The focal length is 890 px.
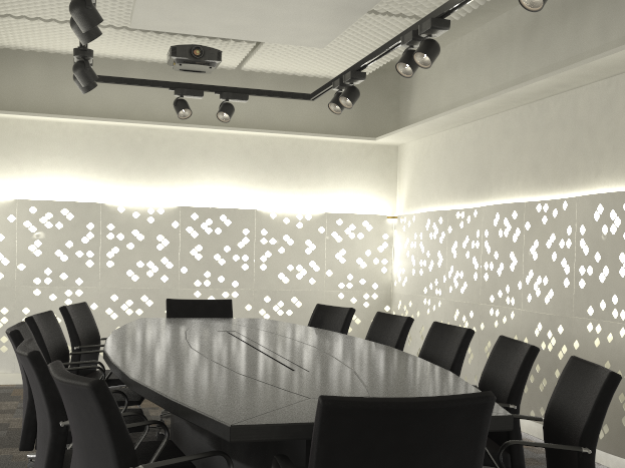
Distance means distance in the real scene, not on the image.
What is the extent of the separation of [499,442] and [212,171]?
4572 millimetres

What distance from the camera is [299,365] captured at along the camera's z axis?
3209 mm

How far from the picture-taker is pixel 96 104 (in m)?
7.16

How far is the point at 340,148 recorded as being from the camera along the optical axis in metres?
7.63

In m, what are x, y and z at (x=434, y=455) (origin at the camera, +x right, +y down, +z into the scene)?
(0.28, 0.50, 1.97)

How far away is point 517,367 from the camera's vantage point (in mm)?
3143

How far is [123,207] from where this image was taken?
23.2 ft

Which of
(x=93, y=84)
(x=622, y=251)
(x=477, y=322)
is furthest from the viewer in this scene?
(x=477, y=322)

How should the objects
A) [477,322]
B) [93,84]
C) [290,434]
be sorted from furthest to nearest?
[477,322]
[93,84]
[290,434]

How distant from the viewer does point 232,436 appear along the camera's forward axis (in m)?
2.07

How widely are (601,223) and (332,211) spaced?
3425mm

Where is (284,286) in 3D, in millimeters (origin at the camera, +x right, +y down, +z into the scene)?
(-227, 429, 7328)

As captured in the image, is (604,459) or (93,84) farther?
(93,84)

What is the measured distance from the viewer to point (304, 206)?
24.8 ft

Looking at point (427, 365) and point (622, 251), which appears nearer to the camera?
point (427, 365)

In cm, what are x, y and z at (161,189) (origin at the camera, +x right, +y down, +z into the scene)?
(-120, -35, 726)

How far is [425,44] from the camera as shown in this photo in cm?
383

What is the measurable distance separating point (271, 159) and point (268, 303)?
3.92 ft

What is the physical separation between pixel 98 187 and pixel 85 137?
1.30 feet

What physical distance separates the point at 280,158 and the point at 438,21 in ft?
12.6

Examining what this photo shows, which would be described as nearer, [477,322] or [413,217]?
[477,322]

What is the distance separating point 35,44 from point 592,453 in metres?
5.40

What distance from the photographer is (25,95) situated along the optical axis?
7035 mm
